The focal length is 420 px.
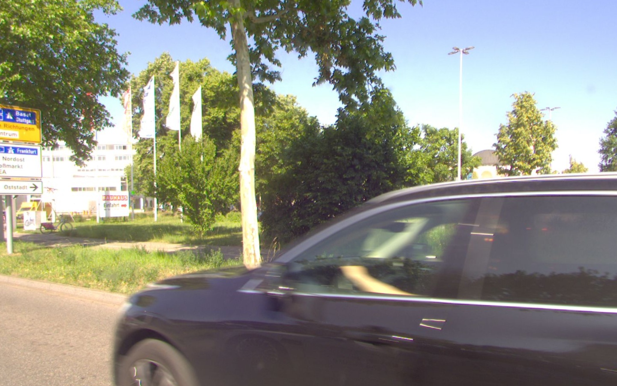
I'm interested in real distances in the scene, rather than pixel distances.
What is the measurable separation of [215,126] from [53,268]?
143 feet

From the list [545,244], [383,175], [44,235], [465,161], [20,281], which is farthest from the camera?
[465,161]

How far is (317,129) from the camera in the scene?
646 inches

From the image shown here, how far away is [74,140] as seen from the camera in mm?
18464

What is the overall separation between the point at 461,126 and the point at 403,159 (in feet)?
62.7

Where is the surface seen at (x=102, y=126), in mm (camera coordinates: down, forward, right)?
(-2391, 16344, -7750)

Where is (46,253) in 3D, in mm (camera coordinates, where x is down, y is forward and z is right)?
(1861, 13649, -8313)

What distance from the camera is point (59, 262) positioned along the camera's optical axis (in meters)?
11.7

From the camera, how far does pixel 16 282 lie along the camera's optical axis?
961 centimetres

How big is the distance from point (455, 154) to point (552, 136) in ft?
48.7

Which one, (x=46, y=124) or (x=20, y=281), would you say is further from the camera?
(x=46, y=124)

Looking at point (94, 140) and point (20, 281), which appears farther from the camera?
point (94, 140)

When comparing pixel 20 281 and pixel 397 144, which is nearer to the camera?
pixel 20 281

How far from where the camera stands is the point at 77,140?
729 inches

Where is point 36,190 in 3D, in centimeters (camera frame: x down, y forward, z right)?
(-6, 1535, -963)

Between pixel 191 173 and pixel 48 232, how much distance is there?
12751mm

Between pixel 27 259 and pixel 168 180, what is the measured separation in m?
8.06

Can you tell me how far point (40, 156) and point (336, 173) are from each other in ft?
34.8

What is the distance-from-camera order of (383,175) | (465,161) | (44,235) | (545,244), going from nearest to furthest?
(545,244) < (383,175) < (44,235) < (465,161)

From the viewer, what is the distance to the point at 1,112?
14.7 meters

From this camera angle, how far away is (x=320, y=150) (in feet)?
47.0

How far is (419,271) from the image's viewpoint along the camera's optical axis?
128 inches

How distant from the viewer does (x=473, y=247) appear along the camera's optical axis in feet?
6.82
